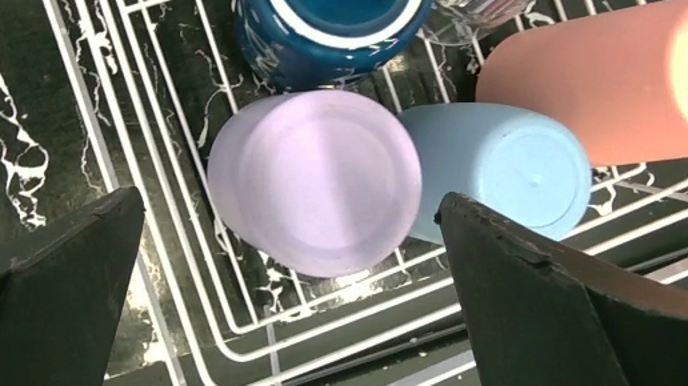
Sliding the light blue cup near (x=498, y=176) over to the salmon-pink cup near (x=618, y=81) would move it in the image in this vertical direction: up.
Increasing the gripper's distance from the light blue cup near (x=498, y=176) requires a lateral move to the left.
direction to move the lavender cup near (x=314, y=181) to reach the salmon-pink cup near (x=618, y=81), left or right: right
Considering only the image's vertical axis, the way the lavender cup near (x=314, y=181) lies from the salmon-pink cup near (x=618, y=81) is down.
